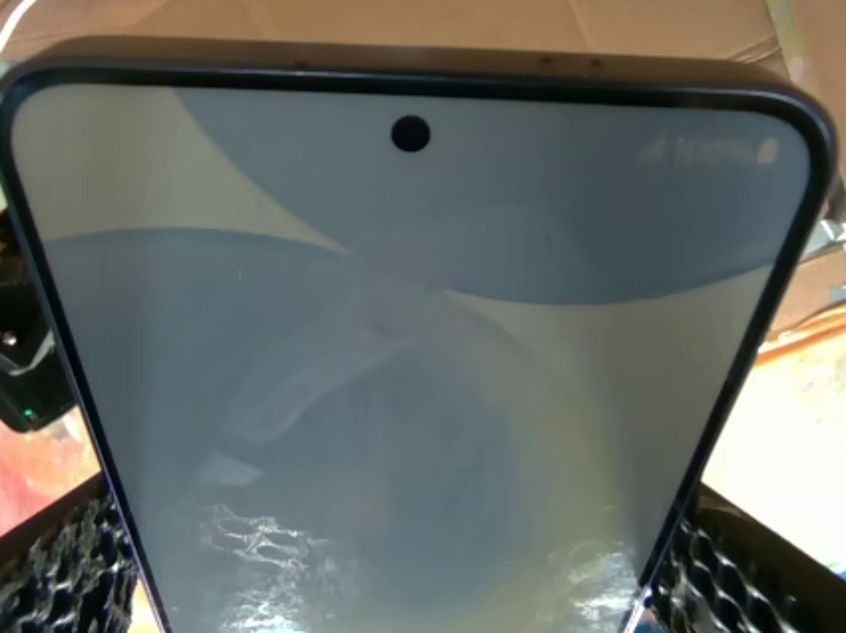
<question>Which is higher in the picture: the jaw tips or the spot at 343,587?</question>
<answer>The jaw tips are higher in the picture.</answer>
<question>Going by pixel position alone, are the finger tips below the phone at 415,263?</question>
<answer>Yes.</answer>
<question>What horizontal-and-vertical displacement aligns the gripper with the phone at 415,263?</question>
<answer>Jog 0.1 centimeters right and 4.4 centimeters up.</answer>
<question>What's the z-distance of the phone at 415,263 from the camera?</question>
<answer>Roughly 6.6 centimeters.</answer>
